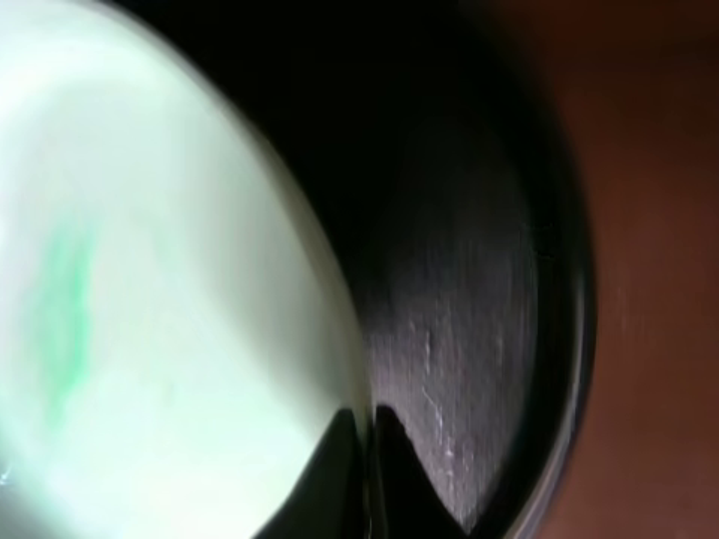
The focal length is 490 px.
How far away does pixel [613, 352] sit from the point where this was shot (inches)? Roughly is fine.
Roughly 8 inches
Along the viewing direction, how far away is pixel [709, 29] (inches)? Roughly is fine.
Roughly 7 inches
How far is pixel [556, 279] from me, looking through this camera (inches)? Roughly is fine.
Roughly 7 inches
What is the distance between the camera and pixel [640, 150] (inches)? Roughly is fine.
Roughly 7 inches
how far is it pixel [424, 385] to pixel [640, 150]
In inches, please. Roughly is fine.
Roughly 5 inches
How far away from the viewer does pixel [424, 385] sit (inches)? Roughly is fine.
Roughly 8 inches
